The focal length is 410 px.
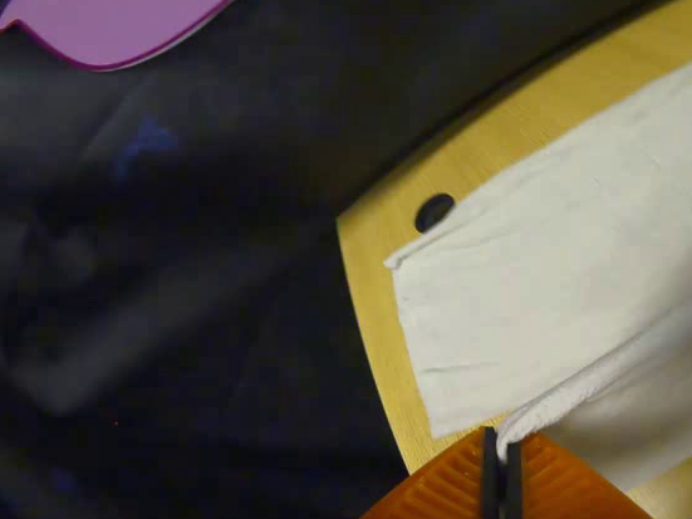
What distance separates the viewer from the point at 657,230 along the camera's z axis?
0.199 m

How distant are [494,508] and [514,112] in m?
0.363

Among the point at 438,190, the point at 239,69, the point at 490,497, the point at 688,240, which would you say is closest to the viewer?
the point at 490,497

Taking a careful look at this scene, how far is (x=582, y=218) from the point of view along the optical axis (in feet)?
0.807

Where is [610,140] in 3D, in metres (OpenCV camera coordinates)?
(0.193, -0.108, 0.244)

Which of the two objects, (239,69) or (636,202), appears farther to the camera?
(239,69)

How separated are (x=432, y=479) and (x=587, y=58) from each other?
39.6 centimetres

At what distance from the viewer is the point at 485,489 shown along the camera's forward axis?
3.47 inches

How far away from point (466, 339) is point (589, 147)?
19.7cm

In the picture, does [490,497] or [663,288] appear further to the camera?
[663,288]

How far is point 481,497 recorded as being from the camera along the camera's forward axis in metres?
0.085

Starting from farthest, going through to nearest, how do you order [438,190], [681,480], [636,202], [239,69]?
[438,190]
[239,69]
[636,202]
[681,480]

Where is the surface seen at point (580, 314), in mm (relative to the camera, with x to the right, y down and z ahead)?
(150, 42, 226)

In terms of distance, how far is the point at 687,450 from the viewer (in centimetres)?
13.9

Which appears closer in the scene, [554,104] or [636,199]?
[636,199]

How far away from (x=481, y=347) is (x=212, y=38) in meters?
0.322

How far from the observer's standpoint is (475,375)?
27.1 centimetres

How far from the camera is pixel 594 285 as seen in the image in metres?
0.224

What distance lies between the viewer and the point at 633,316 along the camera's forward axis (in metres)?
0.197

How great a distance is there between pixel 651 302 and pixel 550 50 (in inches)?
11.27

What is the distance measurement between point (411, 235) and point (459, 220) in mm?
59

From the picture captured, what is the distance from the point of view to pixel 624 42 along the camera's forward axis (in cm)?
25.6

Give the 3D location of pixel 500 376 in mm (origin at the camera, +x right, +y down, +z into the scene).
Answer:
(104, 95, 256)
